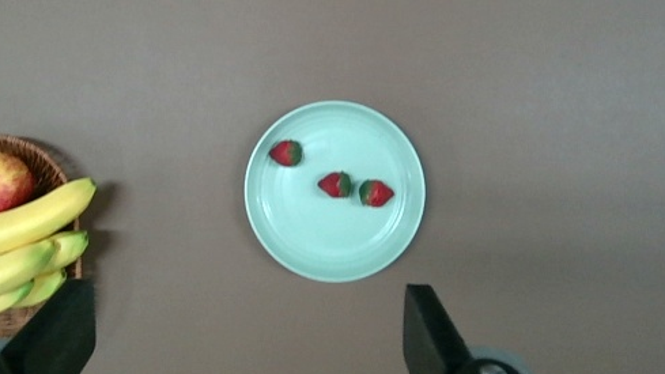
Input: the strawberry at (335, 184) less than 20cm from the end effector fingertips
Output: no
Input: Checking: how far is the plate at (328, 238) from my camera right now? Reply in plain English.
Output: Looks like 60.0cm.
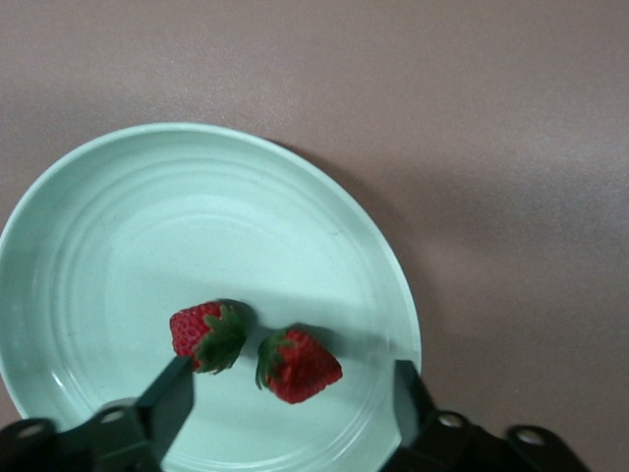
Input: the plate at (160, 218) less than 21cm from the end effector fingertips
Output: yes
Input: Checking: how far is the strawberry at (296, 369) from my camera right now? Reply in plain English.
Output: Looks like 16.5cm.
